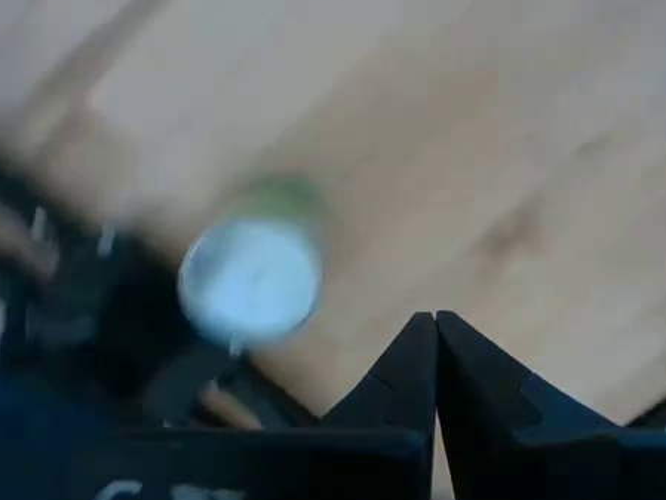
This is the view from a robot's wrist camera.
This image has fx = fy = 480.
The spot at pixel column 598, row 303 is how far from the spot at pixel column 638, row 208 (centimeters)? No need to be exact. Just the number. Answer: 8
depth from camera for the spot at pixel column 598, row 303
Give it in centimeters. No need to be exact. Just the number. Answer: 35
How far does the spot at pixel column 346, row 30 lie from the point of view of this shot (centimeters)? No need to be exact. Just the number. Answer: 29
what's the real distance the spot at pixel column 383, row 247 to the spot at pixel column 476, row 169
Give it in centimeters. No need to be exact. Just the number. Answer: 8
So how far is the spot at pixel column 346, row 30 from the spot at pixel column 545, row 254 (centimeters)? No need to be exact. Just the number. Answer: 21
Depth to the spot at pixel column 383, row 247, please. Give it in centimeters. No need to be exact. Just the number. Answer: 34
